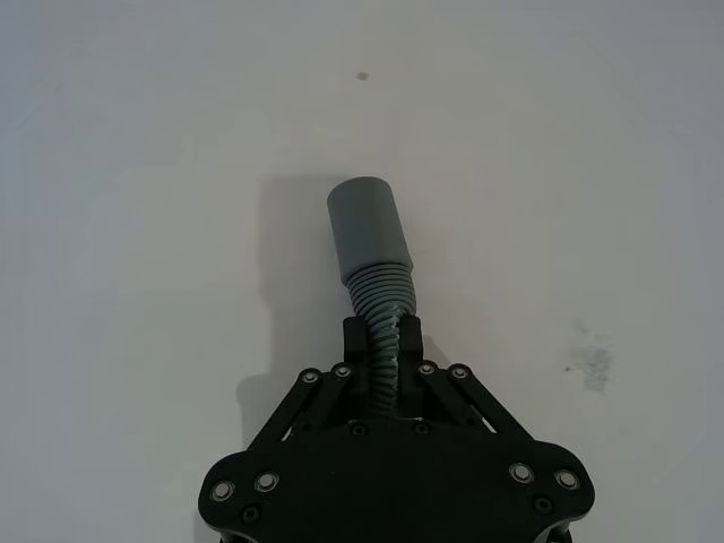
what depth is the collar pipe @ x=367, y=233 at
Roughly 18.2 centimeters from the viewpoint.
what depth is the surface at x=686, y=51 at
Roughly 23.8 centimeters from the viewpoint.
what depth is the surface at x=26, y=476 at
Roughly 17.9 centimeters from the viewpoint.
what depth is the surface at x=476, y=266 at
Roughly 20.3 centimeters from the viewpoint.
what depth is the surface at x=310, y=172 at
Roughly 22.1 centimeters from the viewpoint.
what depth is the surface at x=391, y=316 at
Roughly 17.0 centimeters from the viewpoint.
